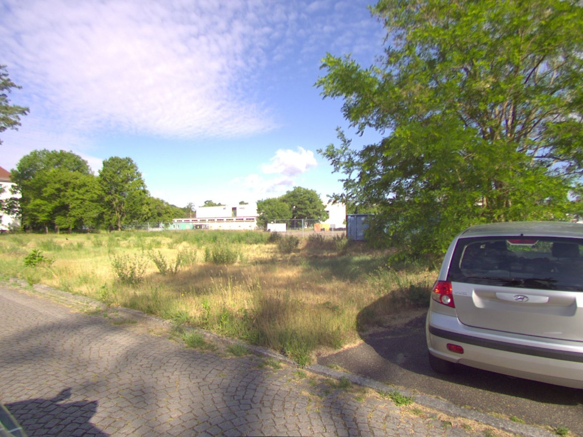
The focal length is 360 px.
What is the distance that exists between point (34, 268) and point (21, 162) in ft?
263

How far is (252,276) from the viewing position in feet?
32.2

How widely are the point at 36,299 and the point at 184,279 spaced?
364 cm

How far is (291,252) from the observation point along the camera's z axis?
54.9 feet

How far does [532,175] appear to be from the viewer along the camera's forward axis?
7.35 m

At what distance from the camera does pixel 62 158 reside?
74.1 m

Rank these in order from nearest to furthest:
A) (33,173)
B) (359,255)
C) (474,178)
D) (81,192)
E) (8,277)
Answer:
(474,178), (8,277), (359,255), (81,192), (33,173)

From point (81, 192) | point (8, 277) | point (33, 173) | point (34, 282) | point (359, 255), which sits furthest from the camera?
point (33, 173)

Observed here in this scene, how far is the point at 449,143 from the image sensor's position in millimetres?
6314

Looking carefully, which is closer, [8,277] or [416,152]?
[416,152]

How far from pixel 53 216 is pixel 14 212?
722 inches

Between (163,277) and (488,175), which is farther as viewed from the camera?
(163,277)

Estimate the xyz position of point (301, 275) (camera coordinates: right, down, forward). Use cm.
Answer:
(26, 149, 973)

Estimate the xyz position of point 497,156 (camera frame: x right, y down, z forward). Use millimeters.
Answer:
(3344, -983, 6078)

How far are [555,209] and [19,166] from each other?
93.2 meters

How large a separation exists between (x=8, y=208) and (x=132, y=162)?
37.7 metres

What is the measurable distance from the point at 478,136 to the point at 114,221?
52436mm

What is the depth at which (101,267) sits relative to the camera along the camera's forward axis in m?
12.0

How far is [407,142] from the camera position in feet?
24.5

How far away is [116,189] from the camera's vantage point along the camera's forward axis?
51.0 m

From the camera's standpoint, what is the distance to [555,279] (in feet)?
10.3

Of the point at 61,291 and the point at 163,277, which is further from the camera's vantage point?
the point at 163,277

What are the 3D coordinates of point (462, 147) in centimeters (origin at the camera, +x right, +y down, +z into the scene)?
(314, -127, 686)
